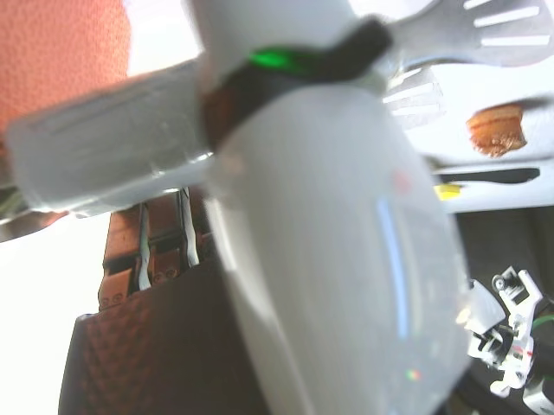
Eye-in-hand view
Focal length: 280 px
**How far away from the viewer does pixel (510, 358) sit (inches)? No need to be exact. Leave out the unit.**
6

